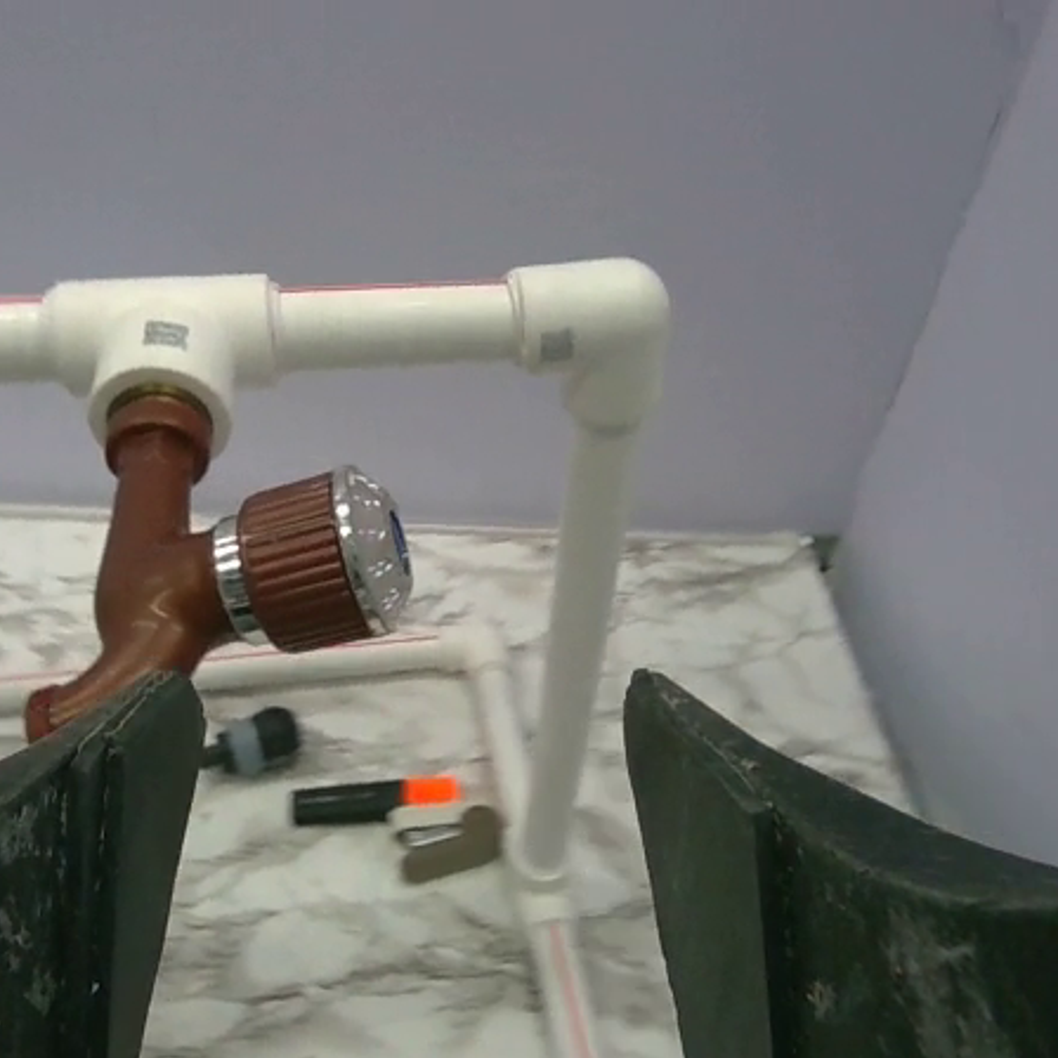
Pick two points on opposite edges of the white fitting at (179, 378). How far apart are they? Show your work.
Real size ≈ 3.5 cm
Edge pixels: (96, 370), (232, 384)
Apparent size = √((232 - 96)² + (384 - 370)²) = 137 px
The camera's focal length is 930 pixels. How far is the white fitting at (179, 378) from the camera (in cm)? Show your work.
Distance from the camera = focal length × real size / apparent size = 930 × 3.5 / 137 = 23.8 cm
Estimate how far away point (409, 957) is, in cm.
52.1
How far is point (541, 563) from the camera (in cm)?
76.7
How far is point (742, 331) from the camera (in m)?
0.68
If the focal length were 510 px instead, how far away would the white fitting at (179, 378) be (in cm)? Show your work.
Distance from the camera = focal length × real size / apparent size = 510 × 3.5 / 137 = 13.0 cm
